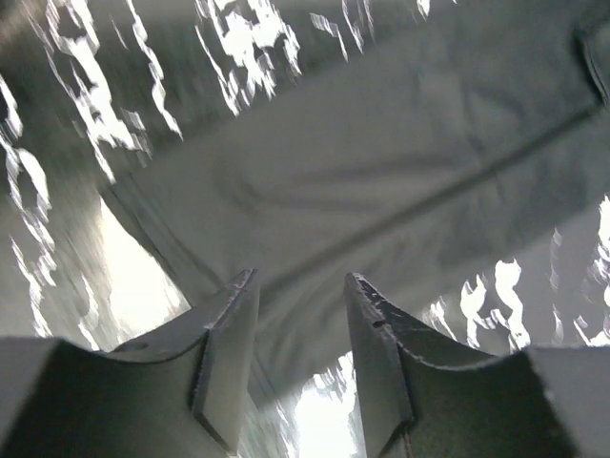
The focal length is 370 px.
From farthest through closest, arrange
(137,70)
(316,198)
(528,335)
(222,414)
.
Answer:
1. (528,335)
2. (316,198)
3. (137,70)
4. (222,414)

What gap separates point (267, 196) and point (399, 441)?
8.76 inches

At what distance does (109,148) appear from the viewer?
246mm

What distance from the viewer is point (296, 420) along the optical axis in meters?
0.332

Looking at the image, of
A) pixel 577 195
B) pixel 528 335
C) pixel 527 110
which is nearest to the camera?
pixel 527 110

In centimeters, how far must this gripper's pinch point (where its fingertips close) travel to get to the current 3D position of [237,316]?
4.5

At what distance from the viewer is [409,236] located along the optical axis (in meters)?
0.313

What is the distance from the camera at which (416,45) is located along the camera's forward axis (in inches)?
11.00

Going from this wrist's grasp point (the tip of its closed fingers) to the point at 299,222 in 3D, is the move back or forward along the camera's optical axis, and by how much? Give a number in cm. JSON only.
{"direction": "forward", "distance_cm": 14.0}

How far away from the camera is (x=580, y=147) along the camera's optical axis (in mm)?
338

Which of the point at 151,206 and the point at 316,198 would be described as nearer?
the point at 151,206

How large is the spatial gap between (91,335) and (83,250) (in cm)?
6.5

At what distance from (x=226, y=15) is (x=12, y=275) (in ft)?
0.743

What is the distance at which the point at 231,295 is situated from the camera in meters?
0.113

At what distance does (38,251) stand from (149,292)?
7.7cm

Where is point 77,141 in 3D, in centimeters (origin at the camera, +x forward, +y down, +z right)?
(24.0, -5.9, -15.0)

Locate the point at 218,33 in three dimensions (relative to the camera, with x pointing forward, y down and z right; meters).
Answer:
(0.246, -0.132, -0.059)

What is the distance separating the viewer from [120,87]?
9.42 inches

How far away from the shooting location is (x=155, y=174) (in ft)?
0.842

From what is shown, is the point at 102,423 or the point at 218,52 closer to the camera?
the point at 102,423

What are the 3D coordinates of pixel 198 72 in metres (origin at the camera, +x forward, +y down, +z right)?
(0.248, -0.108, -0.072)

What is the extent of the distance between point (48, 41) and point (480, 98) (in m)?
0.310

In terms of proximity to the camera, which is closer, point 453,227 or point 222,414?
point 222,414

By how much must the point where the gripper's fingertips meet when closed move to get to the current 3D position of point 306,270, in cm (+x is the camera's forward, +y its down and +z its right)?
(15.0, 1.1, 0.2)

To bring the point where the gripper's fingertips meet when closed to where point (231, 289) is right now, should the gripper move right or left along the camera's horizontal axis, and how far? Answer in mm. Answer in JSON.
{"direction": "left", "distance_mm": 22}

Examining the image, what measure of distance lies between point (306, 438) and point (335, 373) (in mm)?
70

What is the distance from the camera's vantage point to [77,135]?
239 millimetres
